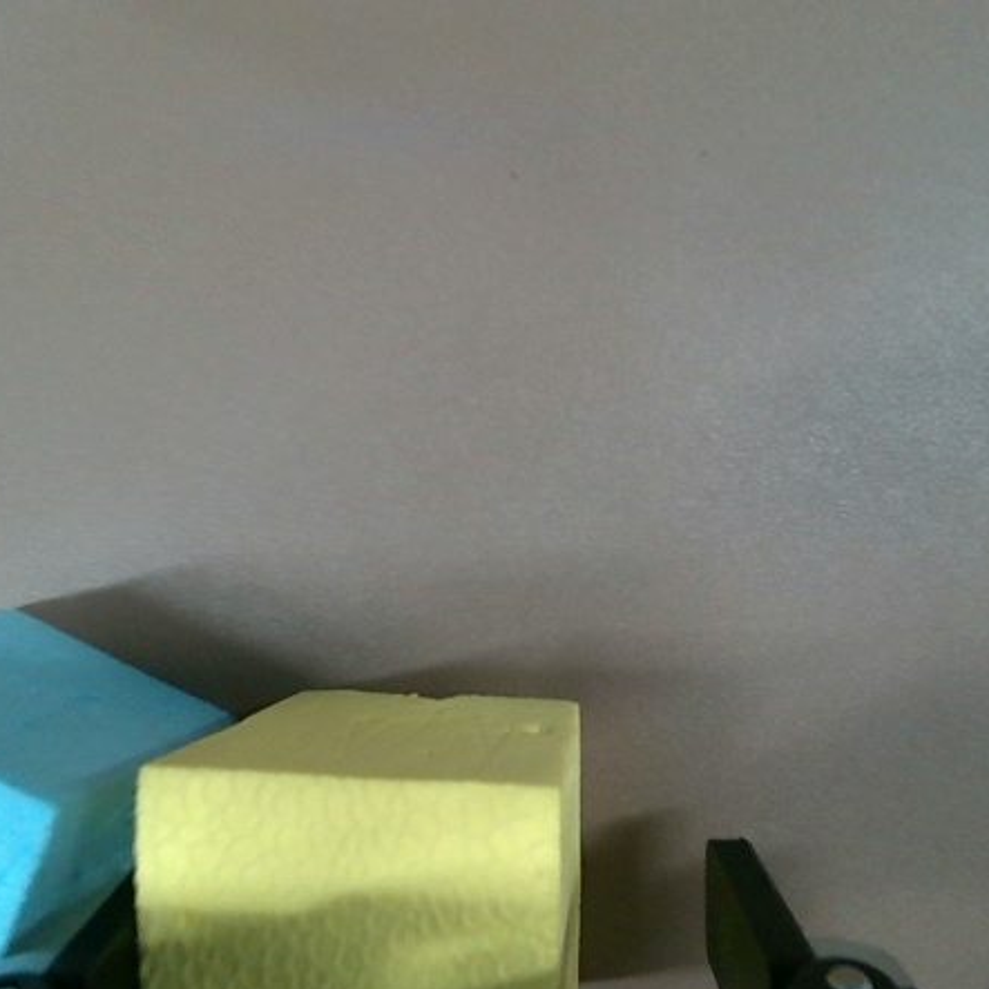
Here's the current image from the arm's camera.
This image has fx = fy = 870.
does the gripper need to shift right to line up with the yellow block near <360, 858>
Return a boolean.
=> False
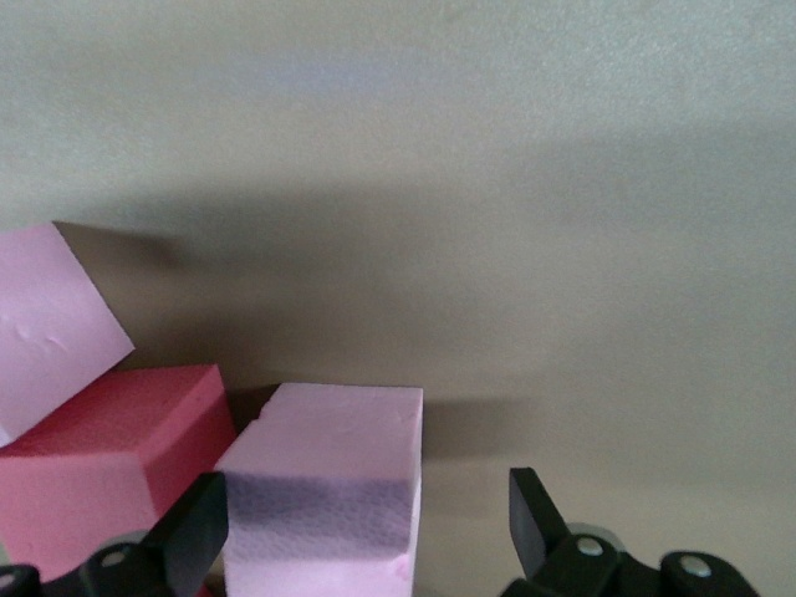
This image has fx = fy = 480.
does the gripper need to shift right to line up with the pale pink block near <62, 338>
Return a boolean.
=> False
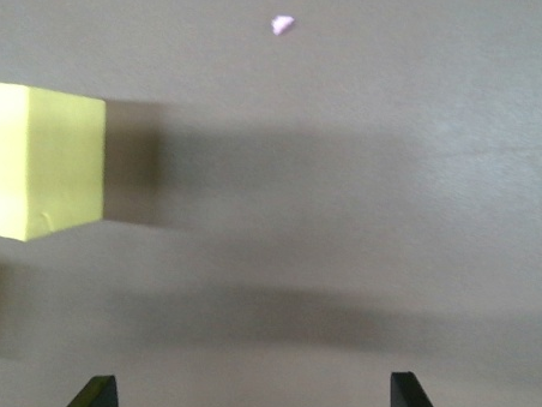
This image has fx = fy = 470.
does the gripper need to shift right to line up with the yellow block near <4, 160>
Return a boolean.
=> False
